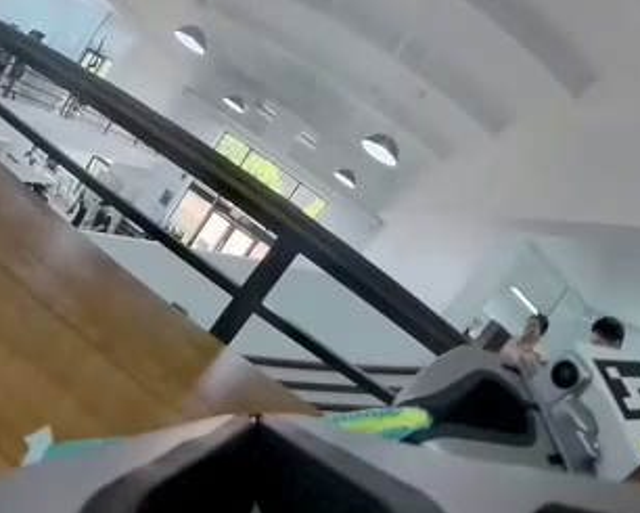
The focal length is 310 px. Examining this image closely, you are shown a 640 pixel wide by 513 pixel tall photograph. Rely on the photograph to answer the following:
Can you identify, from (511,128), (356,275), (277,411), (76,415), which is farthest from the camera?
(511,128)

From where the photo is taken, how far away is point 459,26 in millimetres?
2903

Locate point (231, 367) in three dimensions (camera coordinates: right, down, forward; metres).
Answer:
(-0.153, 0.199, 0.524)

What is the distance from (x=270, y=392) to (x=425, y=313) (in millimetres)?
385

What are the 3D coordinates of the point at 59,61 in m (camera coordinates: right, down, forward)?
(-0.642, -0.519, 0.557)

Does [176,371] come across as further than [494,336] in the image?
No

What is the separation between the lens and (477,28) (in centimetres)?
279.4

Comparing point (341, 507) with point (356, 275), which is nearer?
point (341, 507)

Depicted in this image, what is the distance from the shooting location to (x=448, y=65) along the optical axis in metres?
3.521

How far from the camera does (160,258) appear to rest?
82.62 inches

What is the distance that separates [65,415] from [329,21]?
4862mm

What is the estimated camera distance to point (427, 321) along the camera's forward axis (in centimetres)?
70.6

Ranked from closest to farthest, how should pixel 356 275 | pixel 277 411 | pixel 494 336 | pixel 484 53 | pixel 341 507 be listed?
pixel 341 507
pixel 277 411
pixel 356 275
pixel 494 336
pixel 484 53

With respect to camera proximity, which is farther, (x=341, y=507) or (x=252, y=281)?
(x=252, y=281)

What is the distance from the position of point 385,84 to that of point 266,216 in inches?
182.89

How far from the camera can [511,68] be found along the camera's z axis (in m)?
2.992

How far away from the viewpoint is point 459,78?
360.3cm

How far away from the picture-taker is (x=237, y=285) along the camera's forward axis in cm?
70.3

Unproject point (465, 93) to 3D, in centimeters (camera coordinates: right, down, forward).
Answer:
(192.8, -205.9, 376.9)

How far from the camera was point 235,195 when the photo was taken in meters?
0.646

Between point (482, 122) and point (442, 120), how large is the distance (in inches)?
24.21

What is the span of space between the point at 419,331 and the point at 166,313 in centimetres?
53.9
